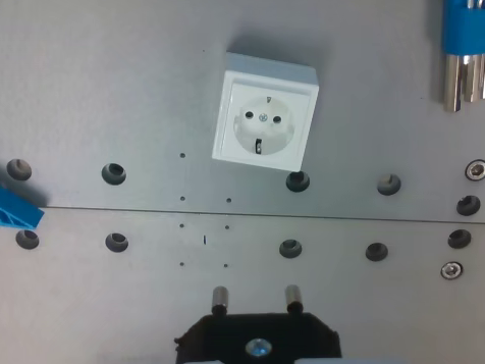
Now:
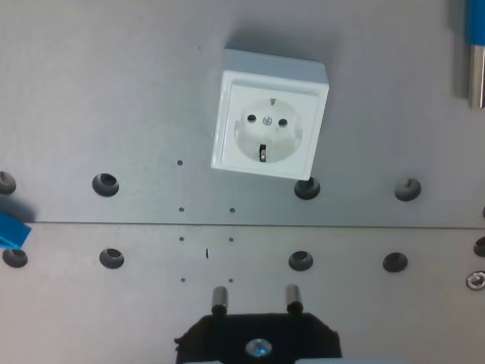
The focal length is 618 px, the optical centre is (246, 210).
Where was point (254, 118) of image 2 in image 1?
[251, 115]
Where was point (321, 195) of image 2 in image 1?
[310, 188]
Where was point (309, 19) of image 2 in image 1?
[302, 28]
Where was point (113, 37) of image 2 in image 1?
[126, 39]
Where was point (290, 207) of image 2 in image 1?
[282, 198]
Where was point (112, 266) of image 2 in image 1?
[117, 250]
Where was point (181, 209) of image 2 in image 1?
[182, 198]
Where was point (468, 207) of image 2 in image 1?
[443, 202]
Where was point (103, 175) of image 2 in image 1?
[111, 165]
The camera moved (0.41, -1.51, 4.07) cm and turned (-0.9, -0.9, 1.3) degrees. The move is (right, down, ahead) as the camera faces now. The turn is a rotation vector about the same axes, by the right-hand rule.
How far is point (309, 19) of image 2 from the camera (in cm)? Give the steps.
Same point in image 1: (302, 28)
Lens distortion: small
With the camera's turn undone = (302, 28) rotated by (0.9, 0.9, -1.3) degrees = (308, 16)
Shift in y = 16 - 19 = -3 px, too small to triangulate
Estimated depth ≈ 37.6 cm
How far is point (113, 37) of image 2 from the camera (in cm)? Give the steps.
Same point in image 1: (126, 39)
Lens distortion: small
With the camera's turn undone = (126, 39) rotated by (0.9, 0.9, -1.3) degrees = (132, 32)
Shift in x = 132 - 113 = 19 px
Pixels from centre = 132 - 246 = -114 px
Depth = (focal length × move right - pixels from centre × move ahead) / shift = (618 × 0.41 - (-114) × 4.07) / 19 = (253.38 - (-463.98)) / 19 = 717.36 / 19 = 37.8 cm
